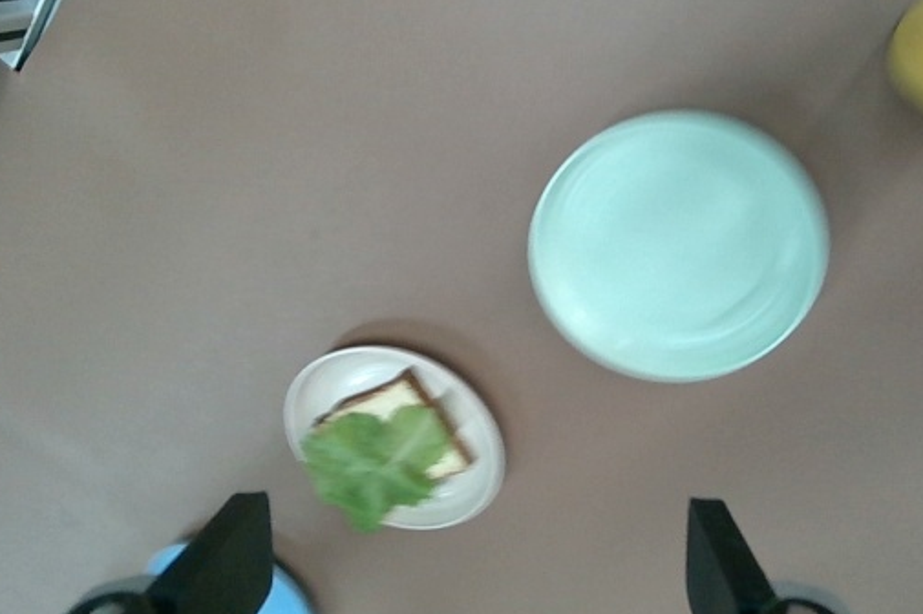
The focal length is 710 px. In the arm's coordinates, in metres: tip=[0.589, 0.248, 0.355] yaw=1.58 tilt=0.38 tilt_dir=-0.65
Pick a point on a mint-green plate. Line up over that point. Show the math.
Mint-green plate: at (678, 243)
Going straight down, the gripper lands at: (634, 138)
Error right in the picture ≈ 0.033 m
Error up in the picture ≈ -0.077 m
Picture right, in the arm's axes = (cos(yaw), sin(yaw)) = (cos(1.58), sin(1.58)) = (-0.009, 1.000)
Picture up, in the arm's axes = (-sin(yaw), cos(yaw)) = (-1.000, -0.009)
Move = error right · picture right + error up · picture up = 0.033 · (-0.009, 1.000) + (-0.077) · (-1.000, -0.009) = (0.077, 0.034) m
Target = tip + move = (0.589, 0.248) + (0.077, 0.034) = (0.666, 0.282) m
Length of the move = √(0.077² + 0.034²) = 0.084 m
Already lined up (within 0.02 m)? 0.084 ≥ 0.02, so no
